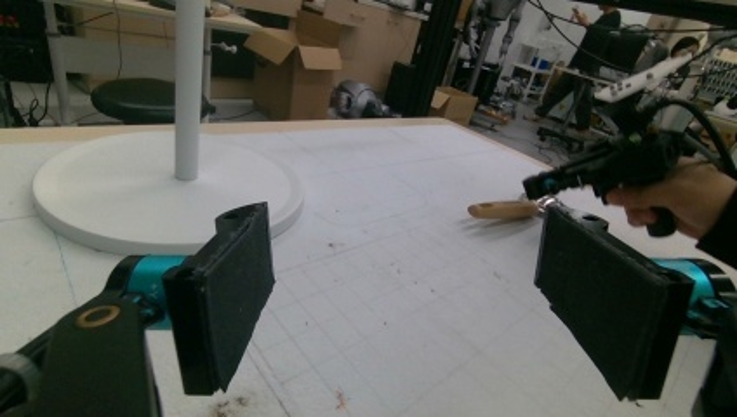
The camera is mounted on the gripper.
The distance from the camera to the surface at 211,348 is 67 millimetres.
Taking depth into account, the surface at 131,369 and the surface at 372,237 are 294 millimetres apart.
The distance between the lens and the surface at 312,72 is 2216 millimetres.
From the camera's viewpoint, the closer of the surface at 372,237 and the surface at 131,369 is the surface at 131,369.
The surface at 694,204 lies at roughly 340 millimetres from the camera.
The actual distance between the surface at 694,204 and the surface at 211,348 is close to 425 millimetres.
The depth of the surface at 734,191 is 328 millimetres.
